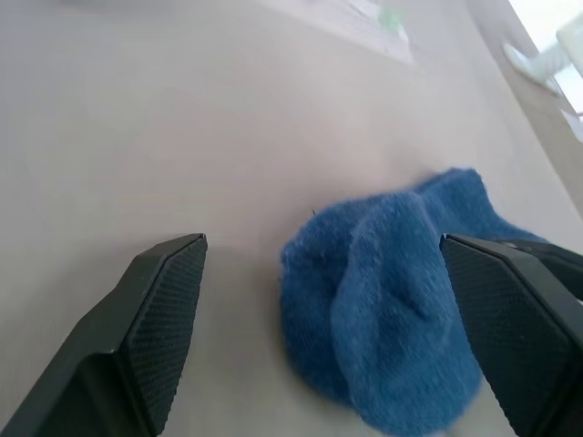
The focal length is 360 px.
Of the two, the spot at <99, 331> and the spot at <369, 240>, which is closest to the camera?
spot at <99, 331>

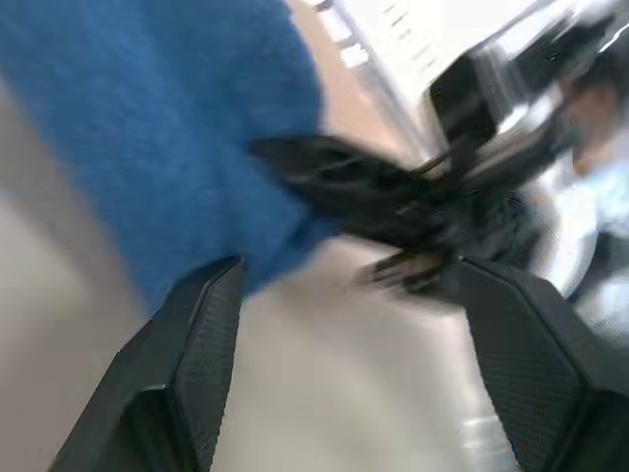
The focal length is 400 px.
Of the two, the spot at <192, 365> and the sock near <143, 117>, which is closest to the camera?
spot at <192, 365>

